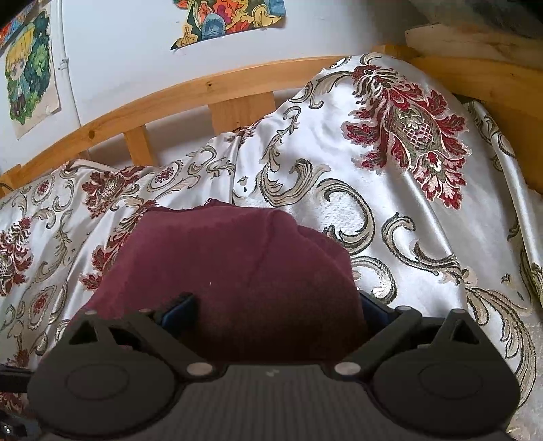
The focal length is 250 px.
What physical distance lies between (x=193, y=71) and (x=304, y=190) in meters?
0.40

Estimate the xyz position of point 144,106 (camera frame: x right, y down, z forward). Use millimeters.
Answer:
(-249, -246, 387)

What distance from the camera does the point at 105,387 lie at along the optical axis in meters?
0.04

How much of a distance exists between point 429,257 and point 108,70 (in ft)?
2.18

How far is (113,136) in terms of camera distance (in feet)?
1.42

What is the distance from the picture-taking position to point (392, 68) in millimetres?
228

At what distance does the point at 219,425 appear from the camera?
0.120 feet

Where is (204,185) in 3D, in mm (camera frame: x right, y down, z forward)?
(-87, -61, 296)

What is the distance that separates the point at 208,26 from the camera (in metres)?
0.36

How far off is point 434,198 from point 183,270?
19.6cm

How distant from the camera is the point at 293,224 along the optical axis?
0.15m

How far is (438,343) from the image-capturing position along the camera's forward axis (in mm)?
61

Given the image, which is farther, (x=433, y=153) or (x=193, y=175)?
(x=193, y=175)

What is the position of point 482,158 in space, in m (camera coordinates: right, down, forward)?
(0.209, -0.077, 0.180)

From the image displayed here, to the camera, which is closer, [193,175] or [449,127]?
[449,127]

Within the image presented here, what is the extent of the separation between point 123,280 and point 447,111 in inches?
13.72

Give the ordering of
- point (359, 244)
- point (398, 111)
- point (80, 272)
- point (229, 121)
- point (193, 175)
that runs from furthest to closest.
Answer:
point (229, 121), point (193, 175), point (80, 272), point (398, 111), point (359, 244)

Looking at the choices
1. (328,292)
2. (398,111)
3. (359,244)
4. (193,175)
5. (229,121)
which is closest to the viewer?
(328,292)

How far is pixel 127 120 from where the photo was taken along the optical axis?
1.306ft

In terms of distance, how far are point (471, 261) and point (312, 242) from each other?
0.408 ft

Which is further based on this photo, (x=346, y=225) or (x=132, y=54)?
(x=132, y=54)

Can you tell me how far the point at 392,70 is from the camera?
226mm
